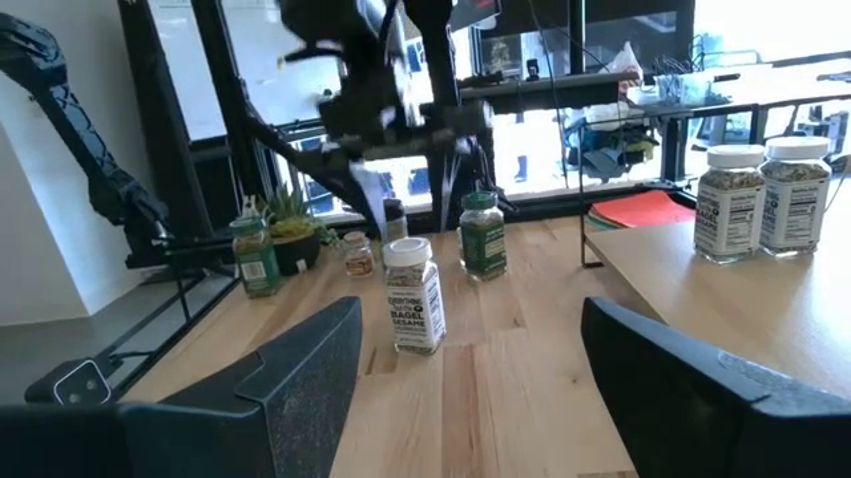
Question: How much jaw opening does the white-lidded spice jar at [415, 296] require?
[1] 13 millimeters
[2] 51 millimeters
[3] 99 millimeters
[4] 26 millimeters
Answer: [2] 51 millimeters

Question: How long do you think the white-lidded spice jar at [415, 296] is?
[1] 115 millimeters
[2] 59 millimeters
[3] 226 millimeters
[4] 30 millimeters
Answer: [1] 115 millimeters

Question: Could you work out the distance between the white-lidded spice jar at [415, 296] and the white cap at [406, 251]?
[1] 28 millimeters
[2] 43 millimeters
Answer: [2] 43 millimeters

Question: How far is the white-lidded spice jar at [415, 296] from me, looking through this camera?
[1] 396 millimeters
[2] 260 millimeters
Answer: [1] 396 millimeters

